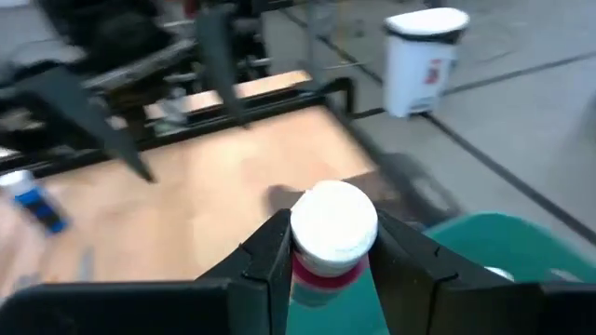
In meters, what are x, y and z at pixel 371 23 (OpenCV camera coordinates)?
(0.838, -1.723, 3.527)

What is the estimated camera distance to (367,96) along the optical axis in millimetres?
2295

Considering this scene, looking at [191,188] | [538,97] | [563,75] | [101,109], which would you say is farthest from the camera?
[563,75]

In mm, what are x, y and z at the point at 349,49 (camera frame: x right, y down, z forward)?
(497, -1201, 3001)

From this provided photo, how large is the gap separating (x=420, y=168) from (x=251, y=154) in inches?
11.42

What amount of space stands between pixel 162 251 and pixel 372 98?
210.6 cm

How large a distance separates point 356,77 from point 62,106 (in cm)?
257.2

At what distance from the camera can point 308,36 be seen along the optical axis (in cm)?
258.0

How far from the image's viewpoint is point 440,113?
2080 millimetres

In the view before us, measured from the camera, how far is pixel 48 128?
181 millimetres

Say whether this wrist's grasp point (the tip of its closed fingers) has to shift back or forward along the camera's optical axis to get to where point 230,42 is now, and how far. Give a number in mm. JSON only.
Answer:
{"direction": "forward", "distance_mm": 98}

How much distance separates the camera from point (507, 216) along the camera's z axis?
25.7cm

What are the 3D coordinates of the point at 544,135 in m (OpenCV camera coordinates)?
(1.507, -0.211, 1.834)

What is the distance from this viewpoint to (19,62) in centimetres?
16.0

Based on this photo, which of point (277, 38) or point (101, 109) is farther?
point (277, 38)

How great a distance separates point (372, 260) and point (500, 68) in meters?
3.08

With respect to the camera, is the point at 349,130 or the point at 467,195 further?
the point at 467,195

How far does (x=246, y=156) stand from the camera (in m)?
0.54

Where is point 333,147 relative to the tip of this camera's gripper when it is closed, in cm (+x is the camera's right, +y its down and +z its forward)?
(5.0, -5.8, 42.8)

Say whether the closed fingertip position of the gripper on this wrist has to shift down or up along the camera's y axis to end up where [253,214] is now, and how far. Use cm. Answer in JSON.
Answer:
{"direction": "down", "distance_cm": 4.7}

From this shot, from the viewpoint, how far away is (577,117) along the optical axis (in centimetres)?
194.3

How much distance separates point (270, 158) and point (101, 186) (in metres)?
0.29

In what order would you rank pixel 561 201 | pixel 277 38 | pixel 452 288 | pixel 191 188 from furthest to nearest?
pixel 277 38
pixel 561 201
pixel 191 188
pixel 452 288

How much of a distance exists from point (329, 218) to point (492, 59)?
325.4 centimetres

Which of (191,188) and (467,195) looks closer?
(191,188)

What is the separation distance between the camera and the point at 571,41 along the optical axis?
2.81 metres

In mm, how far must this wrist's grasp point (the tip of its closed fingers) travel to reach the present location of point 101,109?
143
